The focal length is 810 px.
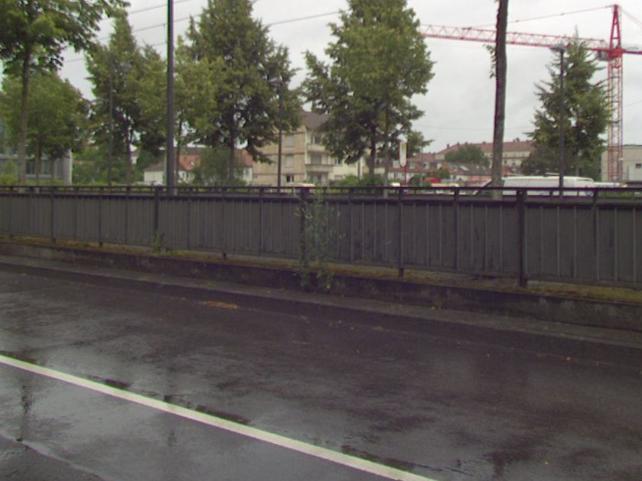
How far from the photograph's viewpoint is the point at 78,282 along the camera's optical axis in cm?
1147

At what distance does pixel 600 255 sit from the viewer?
7.19 m

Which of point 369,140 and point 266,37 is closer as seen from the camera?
point 369,140

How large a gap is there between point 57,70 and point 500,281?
10.0 meters

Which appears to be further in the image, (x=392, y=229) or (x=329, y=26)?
(x=329, y=26)

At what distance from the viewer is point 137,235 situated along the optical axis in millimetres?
11728

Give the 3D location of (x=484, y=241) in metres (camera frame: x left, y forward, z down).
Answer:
(-1.60, 7.95, 0.01)

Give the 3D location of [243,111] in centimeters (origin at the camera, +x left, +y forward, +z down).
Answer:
(459, 4697, -738)

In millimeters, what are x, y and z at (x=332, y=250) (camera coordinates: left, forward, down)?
(-122, 9147, 103)

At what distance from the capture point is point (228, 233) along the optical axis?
34.2ft

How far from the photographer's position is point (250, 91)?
4215 centimetres

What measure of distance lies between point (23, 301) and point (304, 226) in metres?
6.68

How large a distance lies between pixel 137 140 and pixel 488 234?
4657cm

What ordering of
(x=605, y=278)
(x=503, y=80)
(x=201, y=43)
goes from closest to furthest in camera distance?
(x=605, y=278), (x=503, y=80), (x=201, y=43)

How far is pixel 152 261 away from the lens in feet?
36.9

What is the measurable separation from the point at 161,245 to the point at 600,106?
23.9 m

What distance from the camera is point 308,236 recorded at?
9.37 metres

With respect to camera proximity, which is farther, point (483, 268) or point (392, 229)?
point (392, 229)

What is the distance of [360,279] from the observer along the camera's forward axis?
8825 mm

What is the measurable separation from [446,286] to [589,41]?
2667 centimetres

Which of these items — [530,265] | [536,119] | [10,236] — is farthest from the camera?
[536,119]

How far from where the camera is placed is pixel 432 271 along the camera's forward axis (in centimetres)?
877

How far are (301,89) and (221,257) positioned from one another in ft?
116
